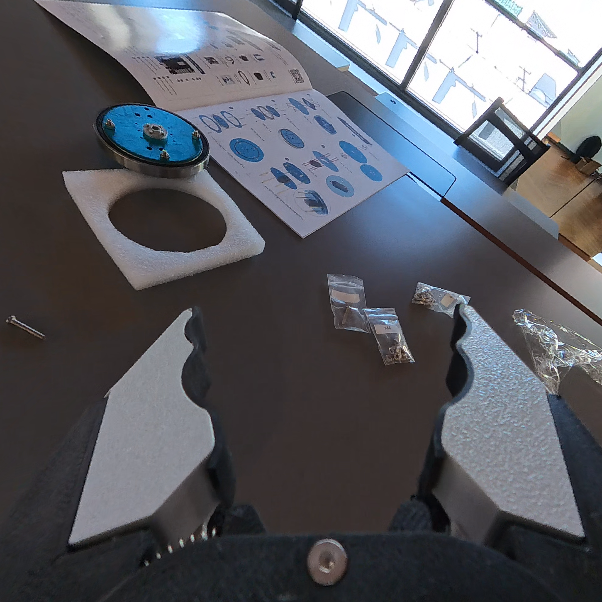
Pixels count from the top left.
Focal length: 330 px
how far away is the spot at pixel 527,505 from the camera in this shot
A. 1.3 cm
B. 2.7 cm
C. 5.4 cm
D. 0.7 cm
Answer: C.
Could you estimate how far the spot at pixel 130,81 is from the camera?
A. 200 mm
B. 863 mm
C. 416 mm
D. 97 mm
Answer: C.
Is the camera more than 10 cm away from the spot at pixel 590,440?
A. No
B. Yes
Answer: A.
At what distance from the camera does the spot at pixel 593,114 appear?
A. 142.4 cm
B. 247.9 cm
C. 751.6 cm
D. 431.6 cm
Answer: B.
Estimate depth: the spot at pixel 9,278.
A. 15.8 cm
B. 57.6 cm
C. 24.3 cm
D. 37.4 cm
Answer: C.
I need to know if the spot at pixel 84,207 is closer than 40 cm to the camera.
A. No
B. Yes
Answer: B.
